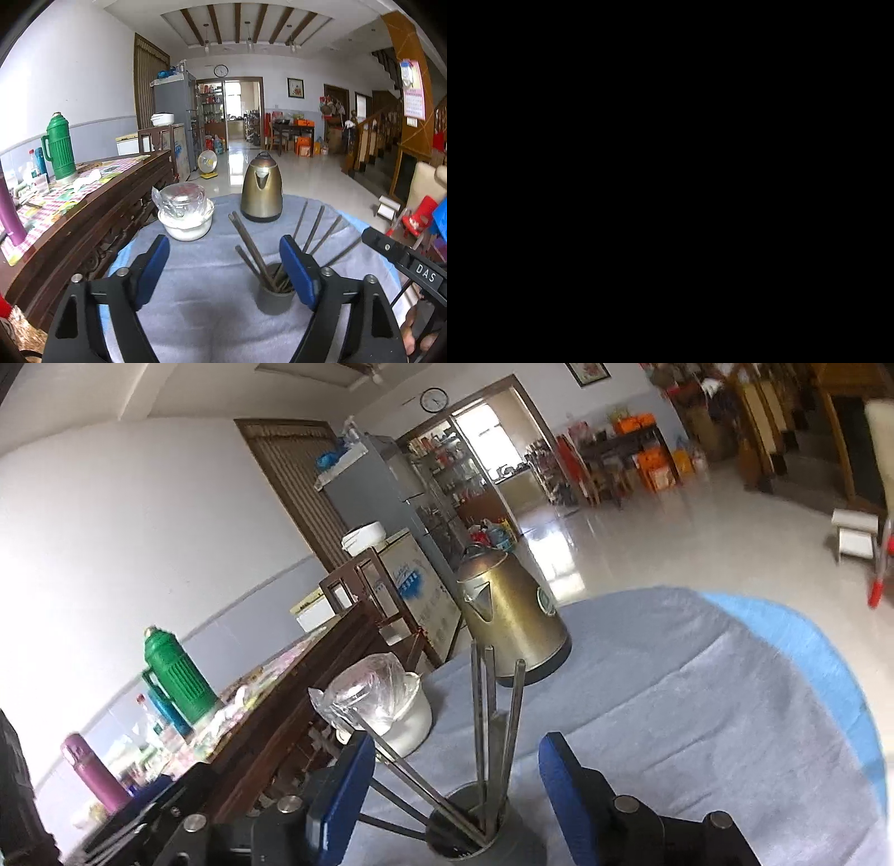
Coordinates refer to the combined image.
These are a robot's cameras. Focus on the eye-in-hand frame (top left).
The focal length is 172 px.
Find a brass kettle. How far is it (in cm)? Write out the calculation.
Position in the image: (262, 190)
Edge pixels: (261, 151), (261, 222)
Size in pixels = 222 - 151 = 71 px
Real size: about 24.5 cm
Depth = focal length * real size / size in pixels = 172 * 24.5 / 71 = 59.4 cm
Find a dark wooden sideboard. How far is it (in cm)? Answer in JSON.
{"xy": [92, 206], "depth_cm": 36.6}
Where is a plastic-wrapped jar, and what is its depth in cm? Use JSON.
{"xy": [186, 215], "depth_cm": 46.9}
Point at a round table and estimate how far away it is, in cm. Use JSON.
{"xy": [212, 307], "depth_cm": 31.0}
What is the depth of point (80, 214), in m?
0.32
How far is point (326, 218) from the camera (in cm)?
56.6
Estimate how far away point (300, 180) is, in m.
2.41
